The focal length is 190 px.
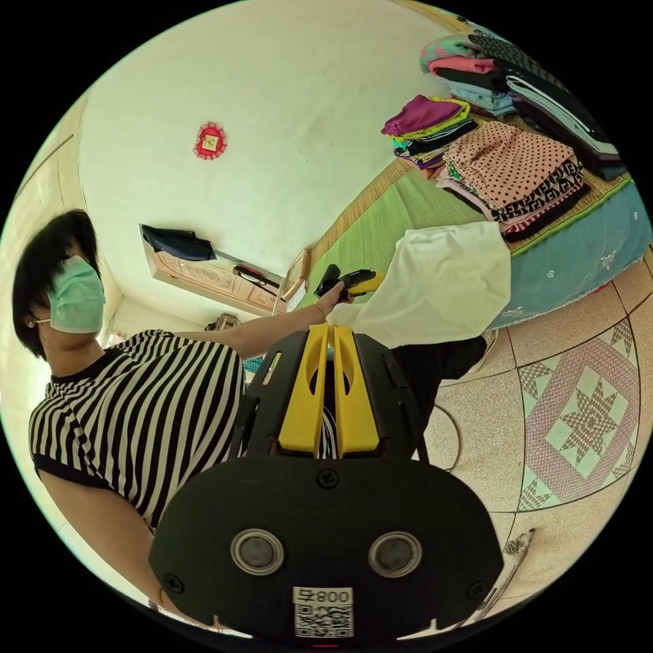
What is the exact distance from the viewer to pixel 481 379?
0.686m

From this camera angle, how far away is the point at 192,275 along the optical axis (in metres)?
2.035

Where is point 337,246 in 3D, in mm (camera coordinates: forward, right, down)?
(1139, 47, -533)

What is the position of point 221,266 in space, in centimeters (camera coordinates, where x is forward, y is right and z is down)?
(183.9, -119.4, -71.0)

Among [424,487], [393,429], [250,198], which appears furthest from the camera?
[250,198]

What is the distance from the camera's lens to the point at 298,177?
1010 millimetres

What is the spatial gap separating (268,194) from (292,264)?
0.709 metres

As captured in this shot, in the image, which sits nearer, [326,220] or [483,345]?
[483,345]

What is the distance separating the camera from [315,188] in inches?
42.50

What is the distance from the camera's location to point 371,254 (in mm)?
789

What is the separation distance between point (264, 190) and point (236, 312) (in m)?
1.993

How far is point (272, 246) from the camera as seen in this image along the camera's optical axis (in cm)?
158.5

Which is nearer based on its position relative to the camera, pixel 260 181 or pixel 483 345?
pixel 483 345

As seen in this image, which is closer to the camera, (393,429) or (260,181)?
(393,429)

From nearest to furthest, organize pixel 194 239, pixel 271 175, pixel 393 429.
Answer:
pixel 393 429, pixel 271 175, pixel 194 239

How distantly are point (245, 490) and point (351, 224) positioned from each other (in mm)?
1245

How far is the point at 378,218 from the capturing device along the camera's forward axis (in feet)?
2.704

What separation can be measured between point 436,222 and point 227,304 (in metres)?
2.723

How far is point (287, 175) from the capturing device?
994 millimetres

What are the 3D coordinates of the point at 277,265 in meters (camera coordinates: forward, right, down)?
(1.809, -0.520, -0.654)

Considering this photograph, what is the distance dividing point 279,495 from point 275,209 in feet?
5.224

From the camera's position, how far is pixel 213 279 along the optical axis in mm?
2108

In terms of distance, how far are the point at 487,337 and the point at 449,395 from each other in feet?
1.114
